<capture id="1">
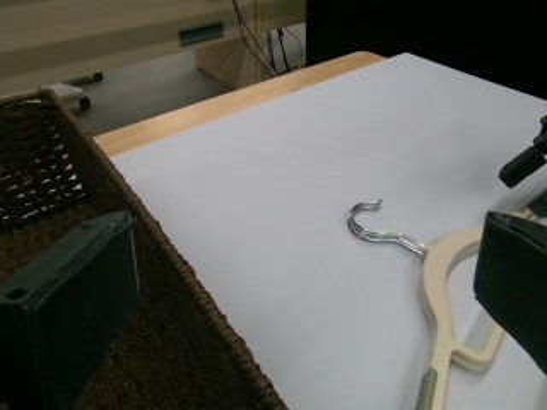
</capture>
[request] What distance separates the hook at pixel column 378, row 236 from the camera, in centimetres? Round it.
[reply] 35 centimetres.
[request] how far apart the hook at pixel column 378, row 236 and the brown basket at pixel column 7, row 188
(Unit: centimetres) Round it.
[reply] 34 centimetres.
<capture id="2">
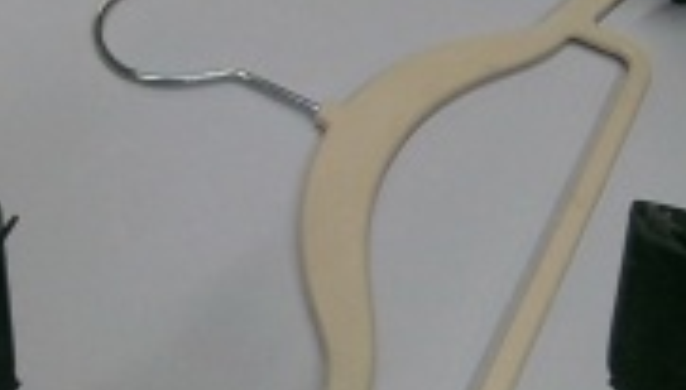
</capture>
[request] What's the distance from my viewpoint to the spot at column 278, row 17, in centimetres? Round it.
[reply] 25 centimetres.
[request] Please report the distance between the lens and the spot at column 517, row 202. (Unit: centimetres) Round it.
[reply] 23 centimetres.
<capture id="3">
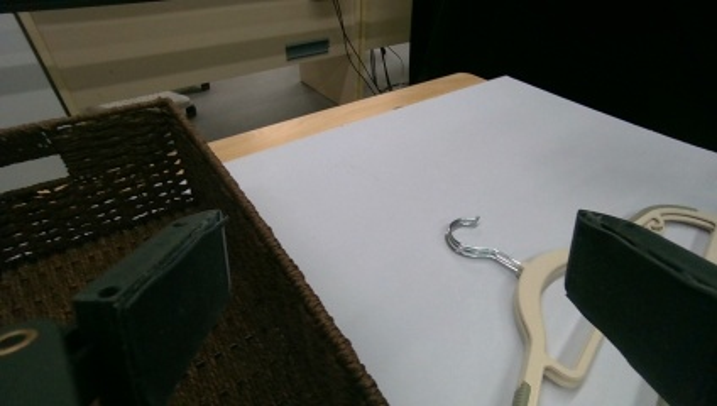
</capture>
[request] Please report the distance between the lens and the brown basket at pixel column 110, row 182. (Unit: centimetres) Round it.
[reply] 33 centimetres.
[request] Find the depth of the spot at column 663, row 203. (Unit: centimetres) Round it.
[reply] 42 centimetres.
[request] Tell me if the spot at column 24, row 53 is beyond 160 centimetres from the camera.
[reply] No.
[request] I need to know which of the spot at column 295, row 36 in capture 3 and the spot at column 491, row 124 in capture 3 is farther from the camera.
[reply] The spot at column 295, row 36 in capture 3.
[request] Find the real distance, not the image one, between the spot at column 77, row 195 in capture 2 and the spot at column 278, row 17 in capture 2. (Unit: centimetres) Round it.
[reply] 9 centimetres.
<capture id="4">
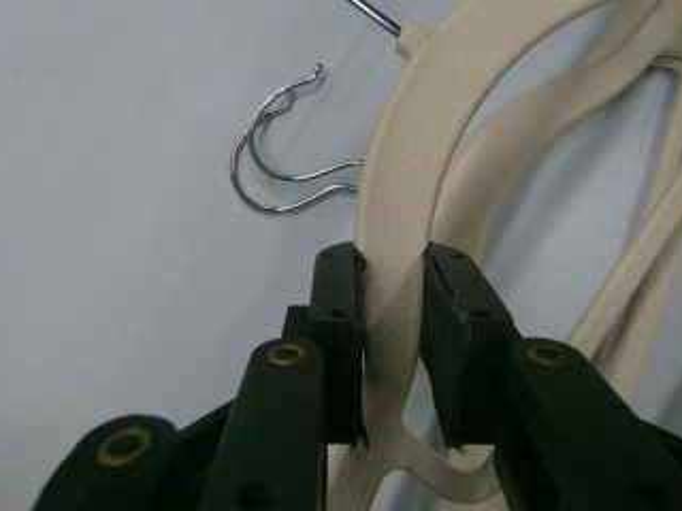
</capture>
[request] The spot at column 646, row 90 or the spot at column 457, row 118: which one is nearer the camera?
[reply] The spot at column 457, row 118.
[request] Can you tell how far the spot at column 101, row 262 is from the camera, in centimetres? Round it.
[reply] 19 centimetres.
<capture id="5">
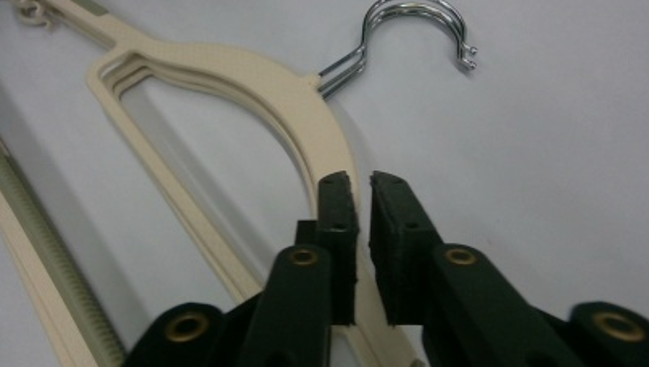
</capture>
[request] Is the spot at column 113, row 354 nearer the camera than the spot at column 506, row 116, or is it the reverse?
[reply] The spot at column 113, row 354.
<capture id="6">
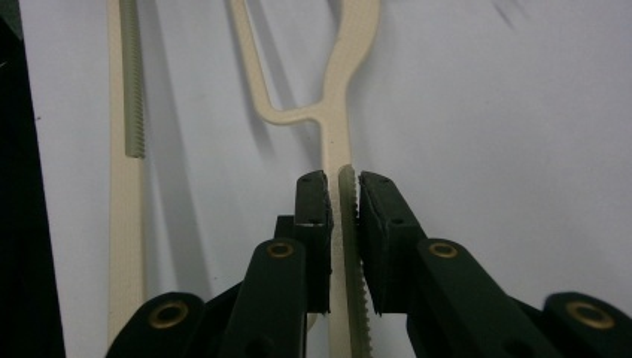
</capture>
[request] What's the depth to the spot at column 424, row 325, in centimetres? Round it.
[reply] 7 centimetres.
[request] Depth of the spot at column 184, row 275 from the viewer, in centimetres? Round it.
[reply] 12 centimetres.
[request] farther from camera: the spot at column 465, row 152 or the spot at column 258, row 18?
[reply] The spot at column 258, row 18.
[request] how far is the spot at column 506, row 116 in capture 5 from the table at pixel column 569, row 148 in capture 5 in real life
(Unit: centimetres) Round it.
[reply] 3 centimetres.
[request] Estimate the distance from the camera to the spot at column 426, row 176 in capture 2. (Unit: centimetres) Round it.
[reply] 23 centimetres.
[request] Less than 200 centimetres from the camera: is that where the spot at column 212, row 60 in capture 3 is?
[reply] Yes.
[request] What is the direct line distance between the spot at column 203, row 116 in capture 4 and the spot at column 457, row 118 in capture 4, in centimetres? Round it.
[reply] 14 centimetres.
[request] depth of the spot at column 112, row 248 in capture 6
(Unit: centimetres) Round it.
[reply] 12 centimetres.
